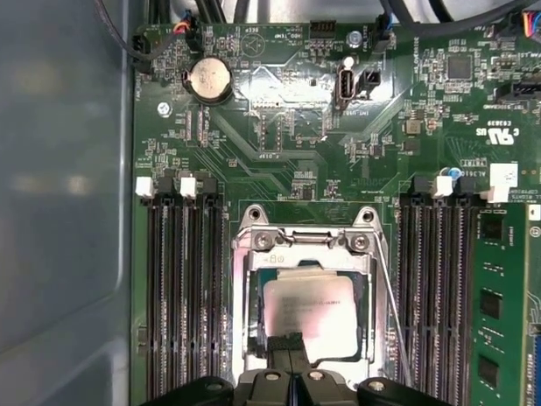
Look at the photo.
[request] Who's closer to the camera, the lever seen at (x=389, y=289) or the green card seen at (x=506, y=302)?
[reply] the green card
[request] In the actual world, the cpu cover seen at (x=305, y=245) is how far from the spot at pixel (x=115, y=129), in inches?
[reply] 4.2 inches
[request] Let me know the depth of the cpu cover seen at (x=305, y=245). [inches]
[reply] 6.6 inches
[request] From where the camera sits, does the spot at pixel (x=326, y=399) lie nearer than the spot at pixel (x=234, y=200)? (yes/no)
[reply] yes
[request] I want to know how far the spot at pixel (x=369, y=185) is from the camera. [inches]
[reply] 6.8 inches
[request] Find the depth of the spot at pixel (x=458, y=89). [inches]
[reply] 6.8 inches
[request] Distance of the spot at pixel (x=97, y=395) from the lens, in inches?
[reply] 6.0 inches
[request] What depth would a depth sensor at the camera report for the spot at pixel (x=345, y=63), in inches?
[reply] 6.4 inches
